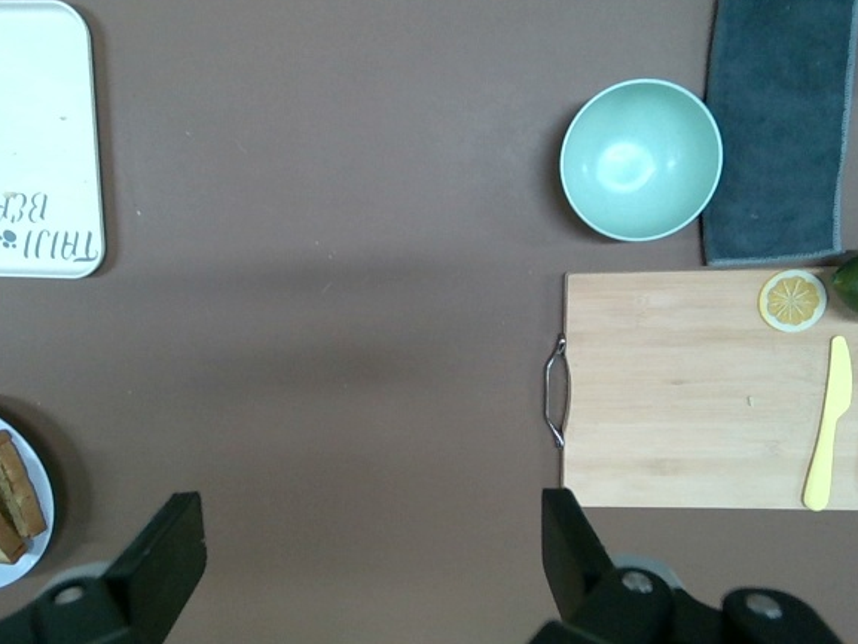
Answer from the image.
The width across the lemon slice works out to 2.3 inches.
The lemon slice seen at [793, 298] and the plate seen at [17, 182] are 30.0 inches apart.
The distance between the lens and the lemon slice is 20.7 inches.
